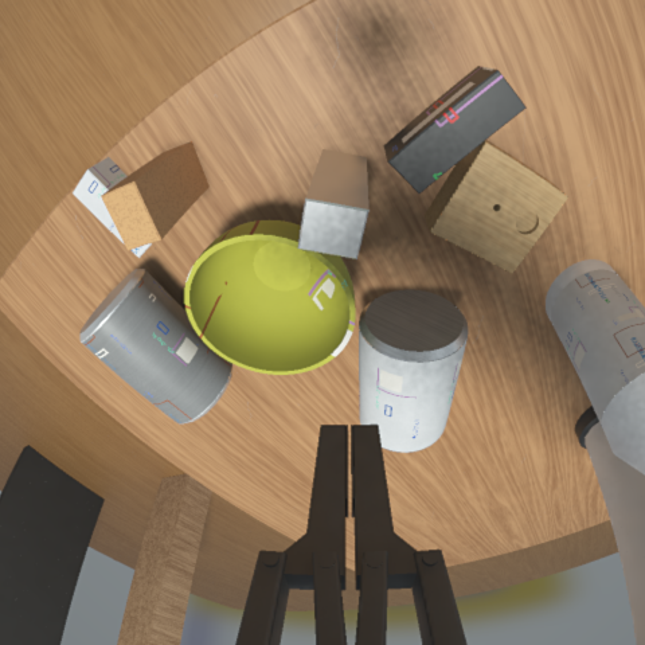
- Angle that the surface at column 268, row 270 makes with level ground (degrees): 0
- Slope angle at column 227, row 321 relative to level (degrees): 71
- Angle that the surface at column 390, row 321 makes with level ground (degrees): 90
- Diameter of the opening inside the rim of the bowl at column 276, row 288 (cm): 10.0
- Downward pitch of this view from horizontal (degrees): 51
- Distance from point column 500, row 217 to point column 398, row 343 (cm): 10.1
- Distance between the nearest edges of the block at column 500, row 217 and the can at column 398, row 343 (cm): 4.0
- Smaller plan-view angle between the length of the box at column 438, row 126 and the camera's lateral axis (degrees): 48
